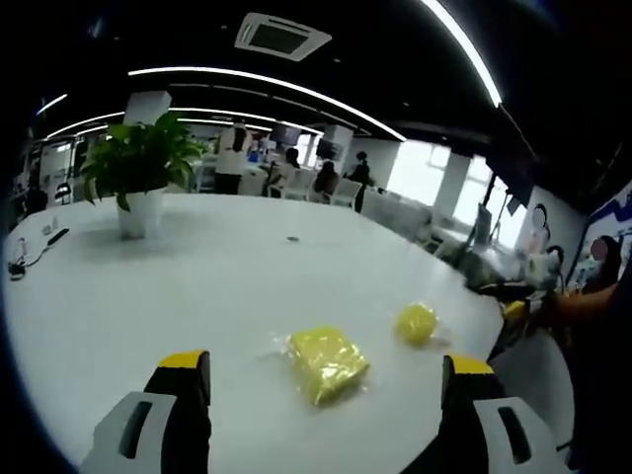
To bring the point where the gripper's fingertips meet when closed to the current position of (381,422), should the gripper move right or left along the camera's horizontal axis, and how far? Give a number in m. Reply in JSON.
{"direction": "right", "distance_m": 0.070}

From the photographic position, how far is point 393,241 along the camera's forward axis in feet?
3.067

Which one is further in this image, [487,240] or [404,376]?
[487,240]

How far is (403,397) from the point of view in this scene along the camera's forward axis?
227mm

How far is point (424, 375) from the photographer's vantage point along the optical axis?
0.270 metres

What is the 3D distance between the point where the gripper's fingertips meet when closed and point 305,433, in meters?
0.144

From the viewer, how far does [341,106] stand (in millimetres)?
3378

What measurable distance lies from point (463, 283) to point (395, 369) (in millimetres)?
617

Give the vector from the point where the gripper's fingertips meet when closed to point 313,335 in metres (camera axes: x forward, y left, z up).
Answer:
(0.130, 0.014, -0.051)

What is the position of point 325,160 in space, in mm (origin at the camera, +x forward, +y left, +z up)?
(3339, 21, 1647)

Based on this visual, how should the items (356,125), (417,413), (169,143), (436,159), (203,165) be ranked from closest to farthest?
1. (417,413)
2. (169,143)
3. (203,165)
4. (436,159)
5. (356,125)

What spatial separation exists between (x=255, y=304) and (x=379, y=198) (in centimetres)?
114.1

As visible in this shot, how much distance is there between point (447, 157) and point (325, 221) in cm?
437.0

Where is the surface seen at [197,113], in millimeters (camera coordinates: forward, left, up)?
(3777, 3468, 3828)

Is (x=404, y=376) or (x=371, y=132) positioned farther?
(x=371, y=132)

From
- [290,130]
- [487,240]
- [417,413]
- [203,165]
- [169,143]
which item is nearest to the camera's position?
[417,413]

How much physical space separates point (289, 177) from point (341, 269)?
7.630 ft

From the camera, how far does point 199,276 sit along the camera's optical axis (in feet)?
1.134

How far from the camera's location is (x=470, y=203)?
3.417m

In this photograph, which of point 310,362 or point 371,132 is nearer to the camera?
point 310,362

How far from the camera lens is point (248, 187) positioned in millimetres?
2744

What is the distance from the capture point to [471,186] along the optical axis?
336.0cm

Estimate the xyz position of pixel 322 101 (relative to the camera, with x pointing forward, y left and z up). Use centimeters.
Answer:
(372.8, 9.4, 346.0)

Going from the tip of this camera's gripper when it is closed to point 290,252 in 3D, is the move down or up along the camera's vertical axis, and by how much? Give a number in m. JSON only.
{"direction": "up", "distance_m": 0.060}

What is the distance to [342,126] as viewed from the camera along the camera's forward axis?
5049mm

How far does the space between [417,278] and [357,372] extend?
47.5 centimetres

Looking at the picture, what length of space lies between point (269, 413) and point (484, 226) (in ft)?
3.890
